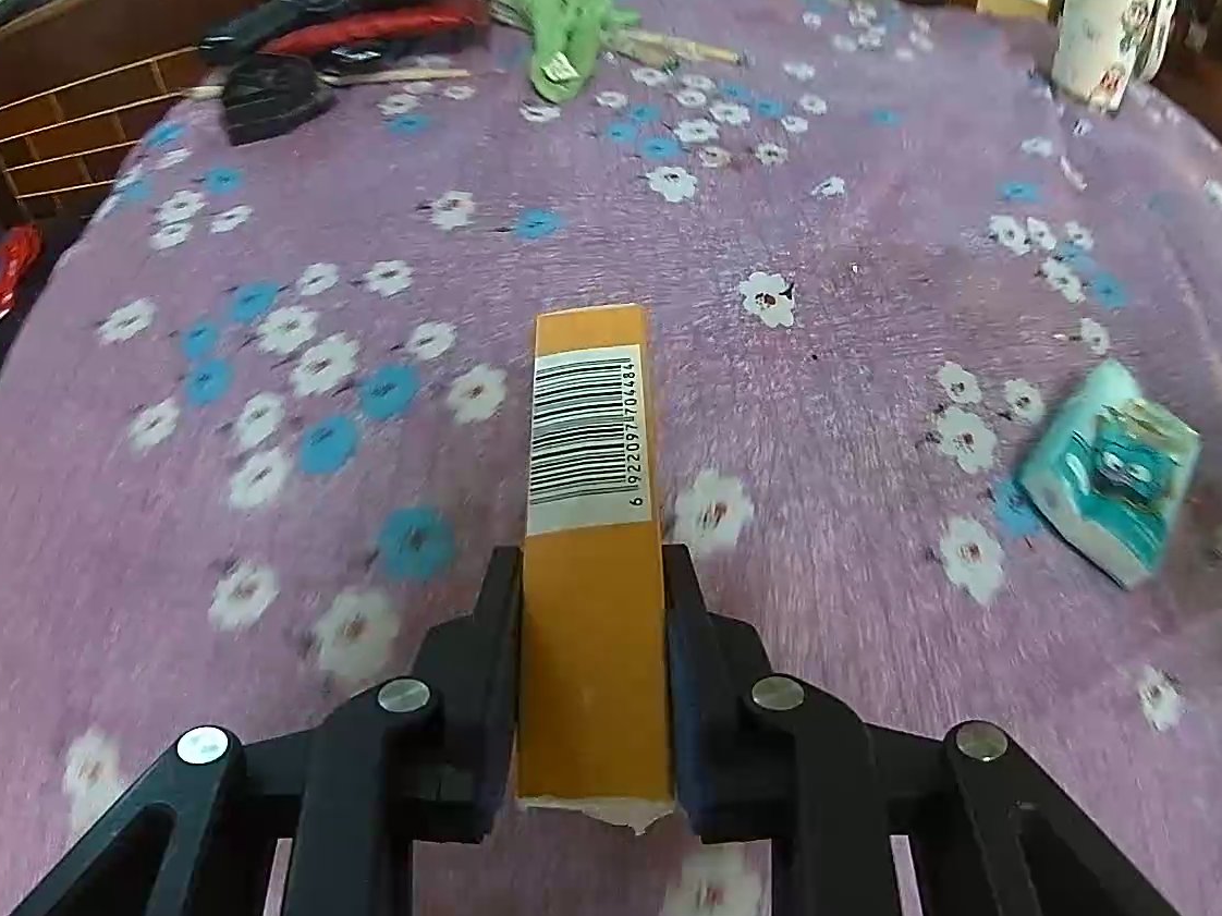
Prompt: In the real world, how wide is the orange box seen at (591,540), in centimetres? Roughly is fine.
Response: About 2 cm.

